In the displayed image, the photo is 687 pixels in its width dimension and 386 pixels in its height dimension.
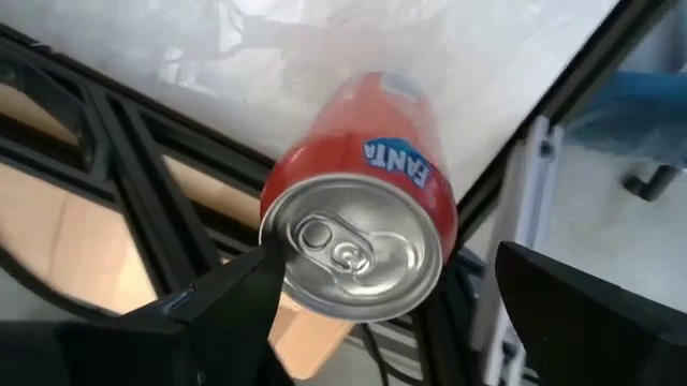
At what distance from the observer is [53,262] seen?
265mm

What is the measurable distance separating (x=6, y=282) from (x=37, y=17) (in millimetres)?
217

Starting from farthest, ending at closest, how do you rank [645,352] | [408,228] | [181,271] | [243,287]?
1. [181,271]
2. [408,228]
3. [243,287]
4. [645,352]

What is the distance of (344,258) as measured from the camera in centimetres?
10.5

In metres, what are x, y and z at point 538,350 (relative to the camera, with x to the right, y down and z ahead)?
(0.046, 0.037, 0.082)

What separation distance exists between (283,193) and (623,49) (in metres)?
0.211

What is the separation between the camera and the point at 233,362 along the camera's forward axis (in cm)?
7.4

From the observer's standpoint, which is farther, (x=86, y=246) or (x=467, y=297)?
(x=86, y=246)

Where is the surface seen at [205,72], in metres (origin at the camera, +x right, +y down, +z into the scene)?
(-0.082, -0.073, 0.201)

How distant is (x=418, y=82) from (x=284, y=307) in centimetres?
19.9

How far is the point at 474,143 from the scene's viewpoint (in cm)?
22.1

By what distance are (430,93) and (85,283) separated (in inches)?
11.78

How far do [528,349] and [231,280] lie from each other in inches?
2.93

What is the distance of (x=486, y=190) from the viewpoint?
9.24 inches

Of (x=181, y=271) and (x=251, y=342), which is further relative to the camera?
(x=181, y=271)

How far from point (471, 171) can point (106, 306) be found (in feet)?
1.012

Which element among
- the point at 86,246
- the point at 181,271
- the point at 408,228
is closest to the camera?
the point at 408,228

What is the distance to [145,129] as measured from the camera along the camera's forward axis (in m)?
0.180

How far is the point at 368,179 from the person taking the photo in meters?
0.095

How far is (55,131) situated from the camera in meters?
0.215

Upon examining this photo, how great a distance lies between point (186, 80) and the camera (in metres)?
0.203

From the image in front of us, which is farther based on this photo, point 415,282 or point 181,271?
point 181,271

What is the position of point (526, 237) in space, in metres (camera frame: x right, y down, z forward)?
(0.100, 0.022, 0.193)
